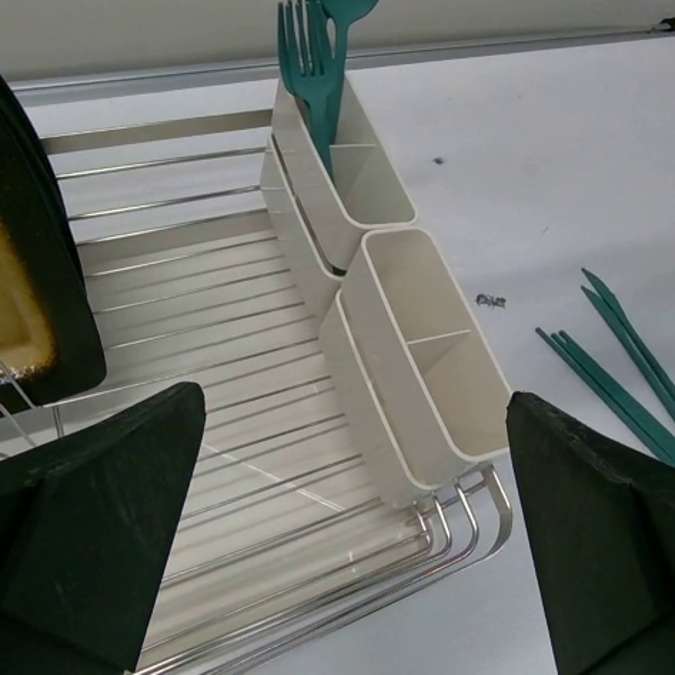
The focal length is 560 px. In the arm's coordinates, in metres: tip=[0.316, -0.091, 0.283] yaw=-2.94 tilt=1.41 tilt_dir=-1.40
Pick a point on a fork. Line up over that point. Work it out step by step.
Fork: at (307, 57)
Going straight down, the gripper lands at: (289, 553)
Offset right in the image ≈ -0.022 m, ignoring height (the point only appears right of the landing spot because of the viewpoint)
Offset up in the image ≈ 0.205 m
Image right, in the arm's axes = (cos(yaw), sin(yaw)) = (cos(-2.94), sin(-2.94)) = (-0.980, -0.200)
Image up, in the arm's axes = (-sin(yaw), cos(yaw)) = (0.200, -0.980)
Move = offset right × image right + offset up × image up = -0.022 × (-0.980, -0.200) + 0.205 × (0.200, -0.980) = (0.063, -0.197) m
Target = tip + move = (0.316, -0.091) + (0.063, -0.197) = (0.379, -0.288) m
Distance to move = √(0.063² + (-0.197)²) = 0.207 m
Lined up to begin with (within 0.02 m)? 0.207 ≥ 0.02, so no
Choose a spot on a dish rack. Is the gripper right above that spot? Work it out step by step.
Dish rack: at (291, 550)
Going straight down, the gripper lands at: (289, 553)
Offset right in the image ≈ 0.001 m
Offset up in the image ≈ 0.002 m
Image right, in the arm's axes = (cos(yaw), sin(yaw)) = (cos(-2.94), sin(-2.94)) = (-0.980, -0.200)
Image up, in the arm's axes = (-sin(yaw), cos(yaw)) = (0.200, -0.980)
Move = offset right × image right + offset up × image up = 0.001 × (-0.980, -0.200) + 0.002 × (0.200, -0.980) = (-0.001, -0.002) m
Target = tip + move = (0.316, -0.091) + (-0.001, -0.002) = (0.315, -0.093) m
Distance to move = √((-0.001)² + (-0.002)²) = 0.002 m
Lined up (within 0.02 m)? 0.002 < 0.02, so yes
